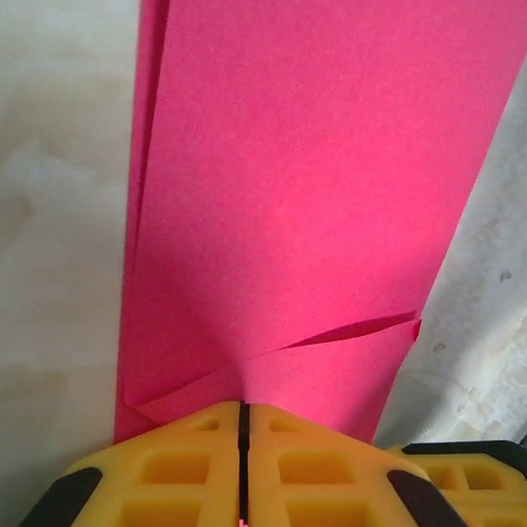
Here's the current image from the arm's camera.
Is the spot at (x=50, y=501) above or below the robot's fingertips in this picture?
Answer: below
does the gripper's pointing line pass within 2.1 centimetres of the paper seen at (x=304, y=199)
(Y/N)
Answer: N
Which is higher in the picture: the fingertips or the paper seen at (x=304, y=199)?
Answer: the paper seen at (x=304, y=199)
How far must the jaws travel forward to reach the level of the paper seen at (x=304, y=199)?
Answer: 1.1 centimetres
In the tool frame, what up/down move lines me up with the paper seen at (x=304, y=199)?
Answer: up by 4.7 centimetres
